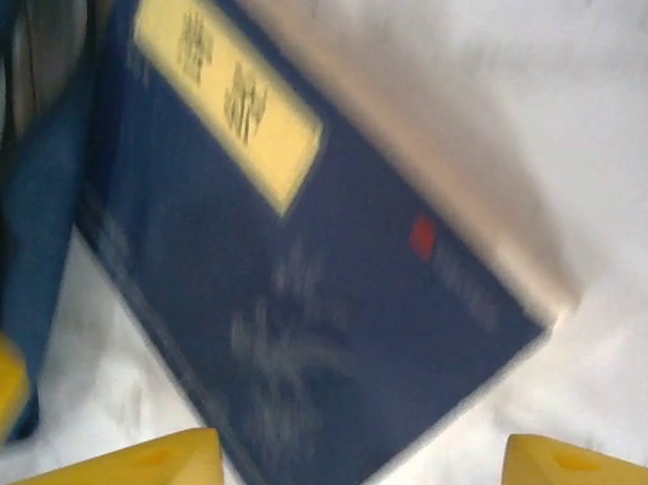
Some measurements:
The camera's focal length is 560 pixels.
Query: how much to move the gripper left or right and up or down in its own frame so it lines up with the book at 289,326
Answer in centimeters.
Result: Left: 2.4cm, down: 2.7cm
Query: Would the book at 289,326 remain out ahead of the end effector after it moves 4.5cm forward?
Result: Yes
